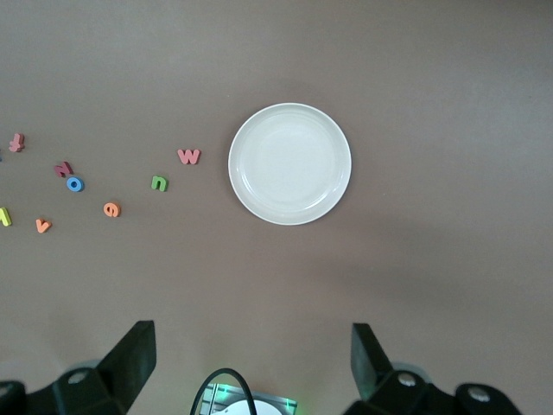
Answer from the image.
How far do you reckon the spot at (505, 344) is from the beige plate located at (290, 165)? Use inches. A rough figure will do.
21 inches.
How far do you reckon the spot at (346, 351) is from the spot at (34, 193)? Use inches. A rough figure will do.
26 inches.
How far do you reckon the spot at (423, 143) is from the spot at (65, 166)? Use inches. A rough figure will do.
24 inches.
